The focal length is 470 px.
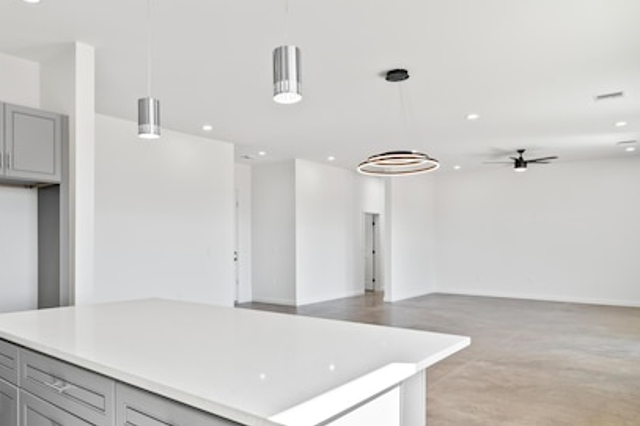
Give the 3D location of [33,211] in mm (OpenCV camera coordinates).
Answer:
(-2576, -13, 4020)

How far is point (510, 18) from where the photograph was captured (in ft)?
12.0

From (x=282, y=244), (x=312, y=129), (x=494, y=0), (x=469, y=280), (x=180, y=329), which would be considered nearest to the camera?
(x=180, y=329)

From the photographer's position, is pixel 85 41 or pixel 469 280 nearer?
pixel 85 41

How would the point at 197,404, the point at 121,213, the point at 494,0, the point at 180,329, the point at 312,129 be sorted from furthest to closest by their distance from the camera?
the point at 312,129
the point at 121,213
the point at 494,0
the point at 180,329
the point at 197,404

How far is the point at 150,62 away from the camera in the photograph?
4.12 m

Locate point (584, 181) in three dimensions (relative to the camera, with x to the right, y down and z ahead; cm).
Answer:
(529, -60, 1030)

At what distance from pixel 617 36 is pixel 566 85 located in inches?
47.7

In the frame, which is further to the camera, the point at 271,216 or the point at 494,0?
the point at 271,216

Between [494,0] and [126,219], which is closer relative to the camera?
[494,0]

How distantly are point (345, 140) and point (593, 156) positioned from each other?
5.27 m

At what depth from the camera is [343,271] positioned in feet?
34.2

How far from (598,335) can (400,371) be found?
6494mm

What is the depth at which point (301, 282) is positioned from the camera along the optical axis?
9.02 m

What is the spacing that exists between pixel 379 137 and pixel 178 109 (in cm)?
319

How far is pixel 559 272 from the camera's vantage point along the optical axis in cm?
1048

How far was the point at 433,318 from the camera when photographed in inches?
315

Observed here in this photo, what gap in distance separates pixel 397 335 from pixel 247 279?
762cm

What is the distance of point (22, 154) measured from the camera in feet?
11.4

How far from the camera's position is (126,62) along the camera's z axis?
4.16 meters

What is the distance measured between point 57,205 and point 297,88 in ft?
9.20

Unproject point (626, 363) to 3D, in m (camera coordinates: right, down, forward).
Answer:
(3.22, 1.62, 5.30)

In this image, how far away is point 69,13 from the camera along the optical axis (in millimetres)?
3261
